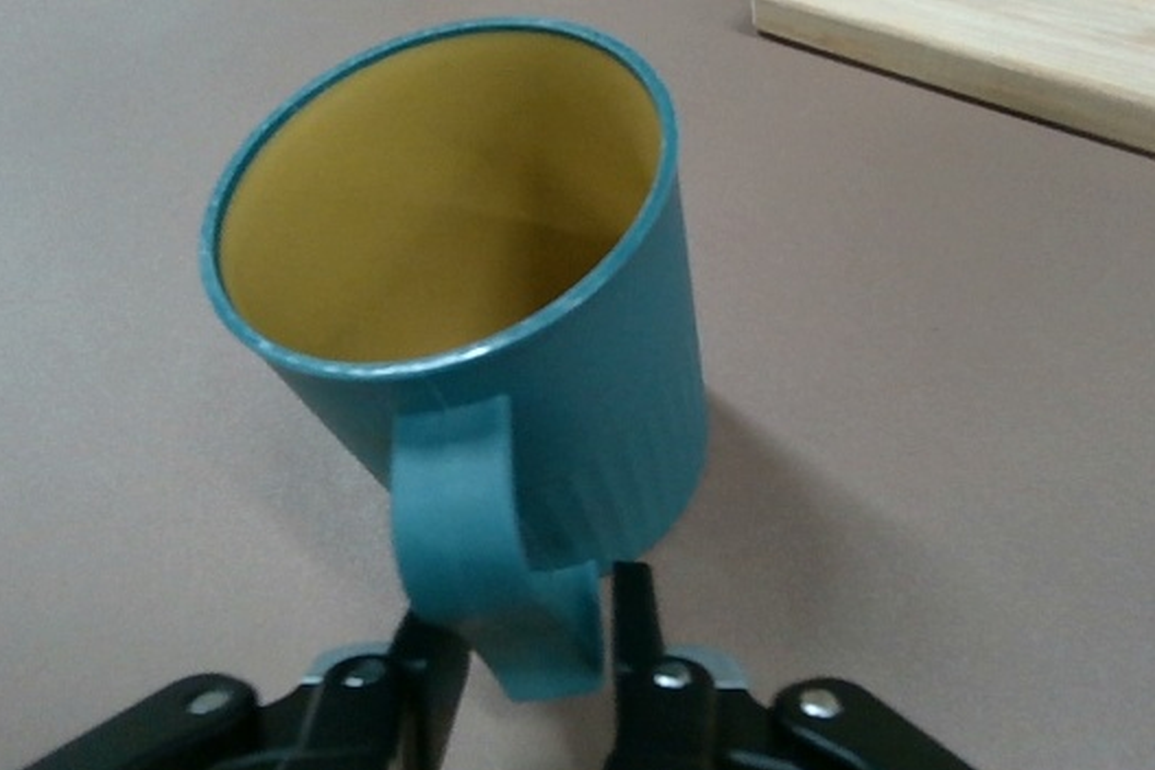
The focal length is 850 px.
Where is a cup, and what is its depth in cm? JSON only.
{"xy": [442, 237], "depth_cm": 19.8}
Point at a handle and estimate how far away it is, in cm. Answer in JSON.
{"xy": [530, 620], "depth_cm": 12.2}
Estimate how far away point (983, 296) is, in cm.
22.1
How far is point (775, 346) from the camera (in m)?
0.224
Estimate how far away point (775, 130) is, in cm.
27.4
